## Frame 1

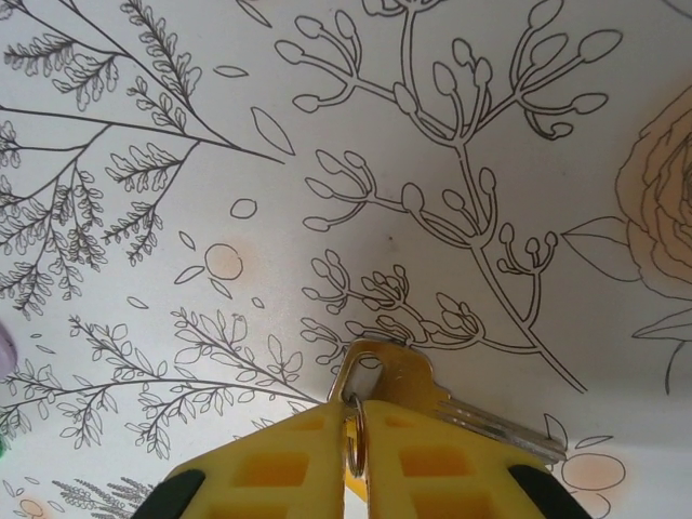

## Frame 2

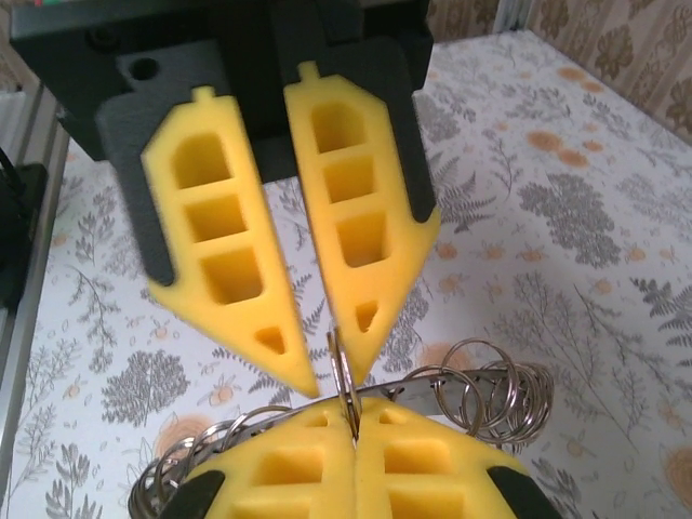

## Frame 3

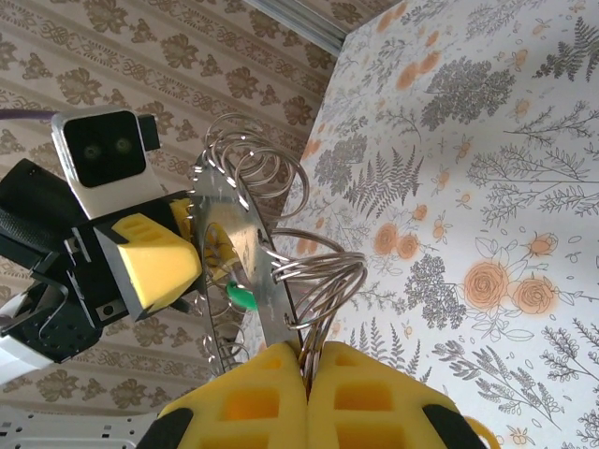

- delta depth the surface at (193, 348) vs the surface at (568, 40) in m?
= 0.502
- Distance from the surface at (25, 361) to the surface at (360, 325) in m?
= 0.327
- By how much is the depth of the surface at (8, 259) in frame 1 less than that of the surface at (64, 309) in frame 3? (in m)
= 0.176
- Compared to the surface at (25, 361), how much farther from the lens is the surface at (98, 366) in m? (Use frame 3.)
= 0.425
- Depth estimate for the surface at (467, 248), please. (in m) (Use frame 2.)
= 0.395
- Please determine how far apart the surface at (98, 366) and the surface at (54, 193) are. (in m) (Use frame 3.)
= 0.606
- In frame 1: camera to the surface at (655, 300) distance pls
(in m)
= 0.077
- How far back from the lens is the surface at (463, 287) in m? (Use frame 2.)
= 0.367
